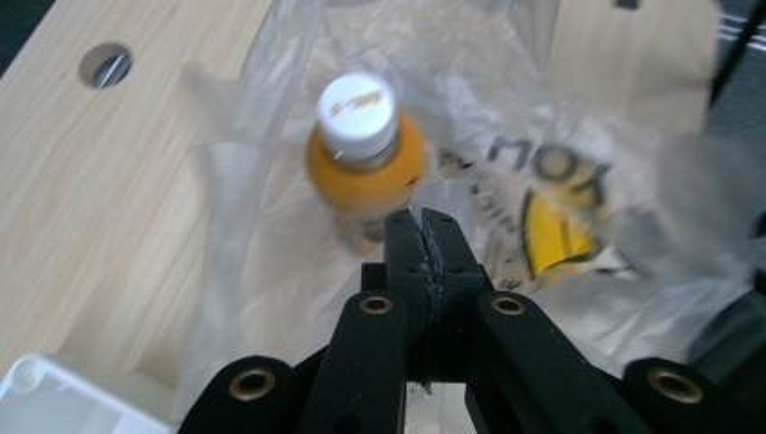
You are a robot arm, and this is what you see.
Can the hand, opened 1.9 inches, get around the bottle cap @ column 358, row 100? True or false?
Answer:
True
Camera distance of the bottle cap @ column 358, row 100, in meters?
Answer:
0.152 meters
